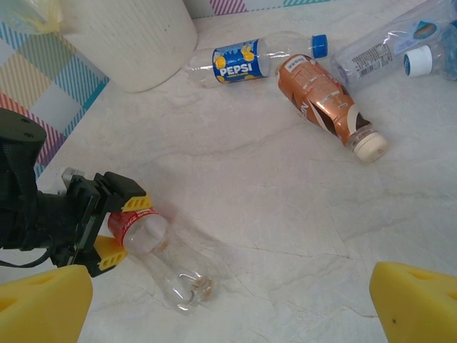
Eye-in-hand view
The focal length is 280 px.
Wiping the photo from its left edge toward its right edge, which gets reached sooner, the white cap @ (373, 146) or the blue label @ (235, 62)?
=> The blue label.
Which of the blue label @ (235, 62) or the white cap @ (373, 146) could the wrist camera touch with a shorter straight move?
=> The white cap.
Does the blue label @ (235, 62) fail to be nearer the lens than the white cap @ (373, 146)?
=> Yes.
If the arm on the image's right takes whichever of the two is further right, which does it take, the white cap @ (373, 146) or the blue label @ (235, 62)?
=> The white cap.
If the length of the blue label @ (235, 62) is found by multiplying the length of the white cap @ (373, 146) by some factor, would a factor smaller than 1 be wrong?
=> Yes.
